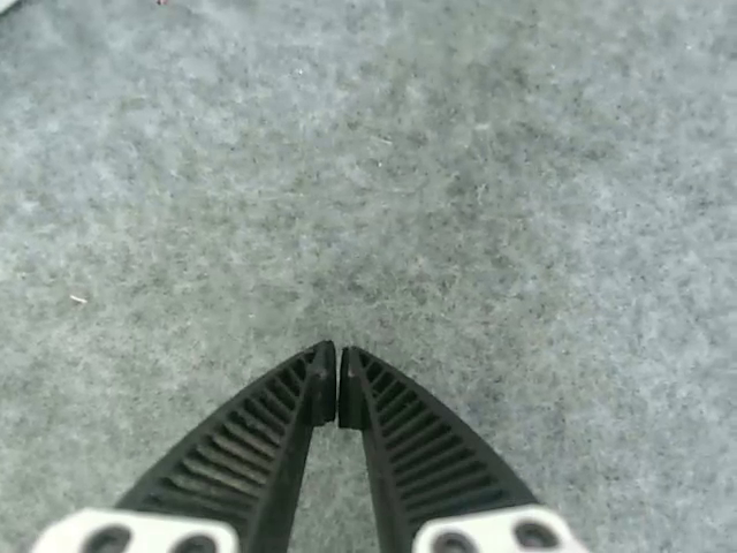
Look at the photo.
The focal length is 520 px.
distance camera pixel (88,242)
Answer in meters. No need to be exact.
about 0.13 meters
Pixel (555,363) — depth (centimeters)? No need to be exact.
about 14 centimeters
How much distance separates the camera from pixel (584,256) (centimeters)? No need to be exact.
about 14 centimeters
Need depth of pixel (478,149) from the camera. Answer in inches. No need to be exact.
about 6 inches
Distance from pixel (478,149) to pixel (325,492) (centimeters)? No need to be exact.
about 10 centimeters
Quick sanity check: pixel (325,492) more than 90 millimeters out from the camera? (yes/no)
yes
